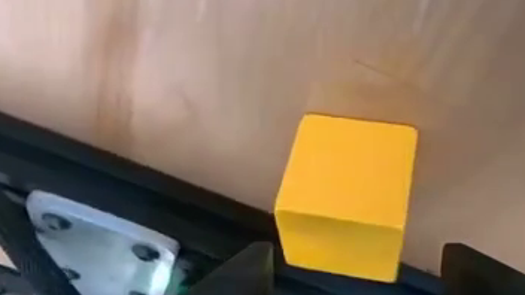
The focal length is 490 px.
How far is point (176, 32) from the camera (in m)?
0.109
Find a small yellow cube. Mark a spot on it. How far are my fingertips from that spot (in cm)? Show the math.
Where the fingertips would meet: at (355, 272), depth ≈ 11.0 cm
Small yellow cube: at (348, 195), depth ≈ 10.6 cm
Forward = object depth - fingertip depth = 10.6 - 11.0 = -0.4 cm
Right of the fingertips ≈ -0.2 cm
Down from the fingertips ≈ -1.7 cm
Straight-line distance = sqrt(forward^2 + right^2 + down^2) = sqrt((-0.4)^2 + (-0.2)^2 + (-1.7)^2) = 1.8 cm
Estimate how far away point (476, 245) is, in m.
0.156
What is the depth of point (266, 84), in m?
0.117
